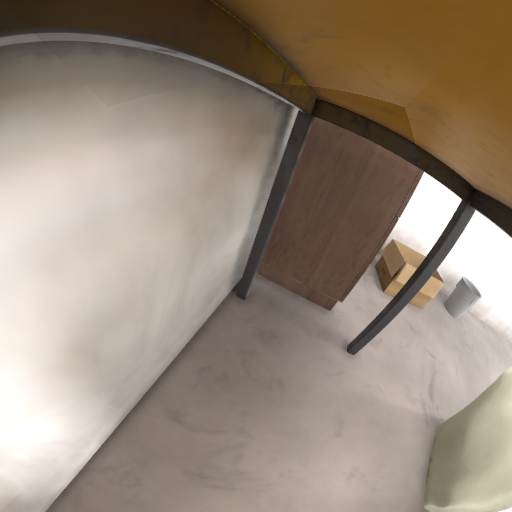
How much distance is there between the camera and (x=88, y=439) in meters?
0.250

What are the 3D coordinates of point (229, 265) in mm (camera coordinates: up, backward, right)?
(-30, -686, -83)

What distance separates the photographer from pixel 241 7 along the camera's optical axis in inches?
3.28

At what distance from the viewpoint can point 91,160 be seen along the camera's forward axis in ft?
0.448

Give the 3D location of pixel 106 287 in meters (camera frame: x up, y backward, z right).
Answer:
(-0.038, -0.223, -0.181)

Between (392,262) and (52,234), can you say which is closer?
(52,234)

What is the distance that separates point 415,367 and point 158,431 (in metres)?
1.076

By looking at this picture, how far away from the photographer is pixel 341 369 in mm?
700

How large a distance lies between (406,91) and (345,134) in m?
0.514

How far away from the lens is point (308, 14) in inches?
3.02

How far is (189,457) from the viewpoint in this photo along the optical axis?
14.53 inches

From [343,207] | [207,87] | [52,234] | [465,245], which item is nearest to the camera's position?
[52,234]

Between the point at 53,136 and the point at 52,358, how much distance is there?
23.3cm

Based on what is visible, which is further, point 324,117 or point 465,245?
point 465,245

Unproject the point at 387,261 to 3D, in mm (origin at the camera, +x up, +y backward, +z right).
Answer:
(-34, -1199, 816)

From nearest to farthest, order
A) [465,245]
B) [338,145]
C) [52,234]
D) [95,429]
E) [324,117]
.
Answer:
[52,234] → [95,429] → [324,117] → [338,145] → [465,245]

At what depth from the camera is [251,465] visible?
38.8cm

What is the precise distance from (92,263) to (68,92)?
16.7cm

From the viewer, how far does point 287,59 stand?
0.644ft

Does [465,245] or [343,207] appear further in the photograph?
[465,245]

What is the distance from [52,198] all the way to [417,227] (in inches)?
72.65

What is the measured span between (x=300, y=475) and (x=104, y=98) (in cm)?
80.9

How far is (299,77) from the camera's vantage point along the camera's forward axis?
0.277 metres
